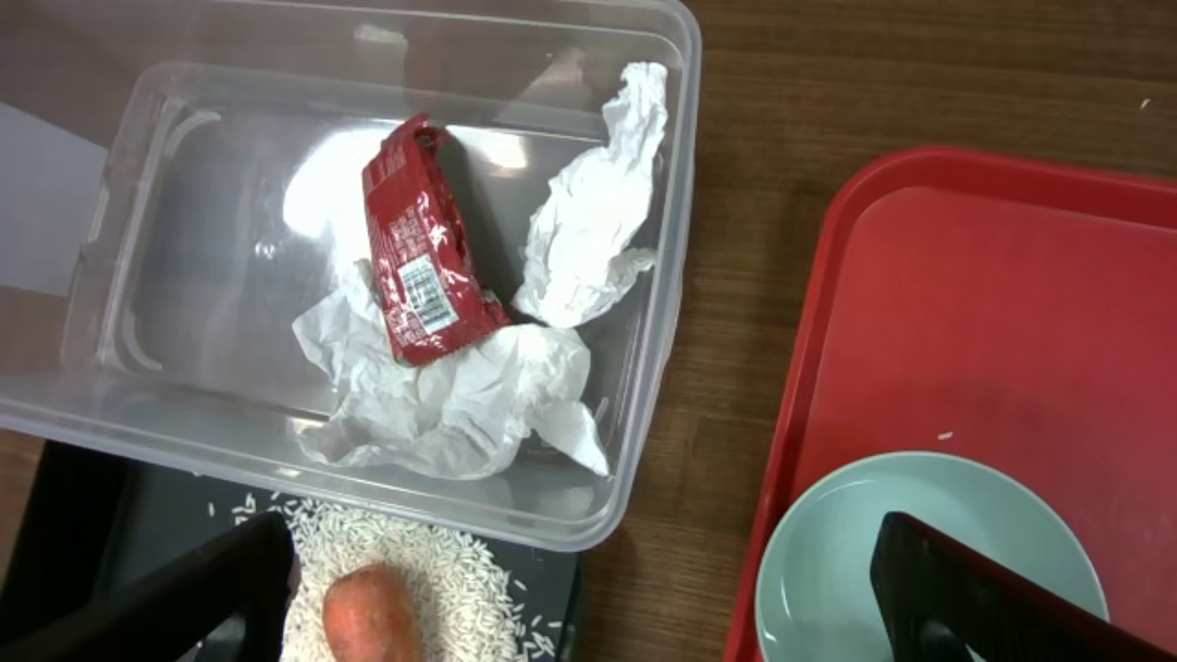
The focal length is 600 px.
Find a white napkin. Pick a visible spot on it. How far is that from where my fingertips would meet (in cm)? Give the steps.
Where the fingertips would meet: at (583, 544), depth ≈ 9.5 cm
White napkin: at (582, 269), depth ≈ 25.4 cm
Forward = object depth − fingertip depth = 25.4 − 9.5 = 15.9 cm
Right of the fingertips ≈ -0.2 cm
Down from the fingertips ≈ -6.1 cm
Distance = √(forward² + right² + down²) = √(15.9² + (-0.2)² + (-6.1)²) = 17.0 cm
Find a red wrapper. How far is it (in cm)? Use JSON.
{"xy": [444, 313], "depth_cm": 26.3}
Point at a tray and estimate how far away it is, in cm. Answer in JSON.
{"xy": [986, 333], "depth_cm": 26.5}
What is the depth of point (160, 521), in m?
0.311
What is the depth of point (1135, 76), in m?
0.272
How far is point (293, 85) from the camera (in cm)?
32.1
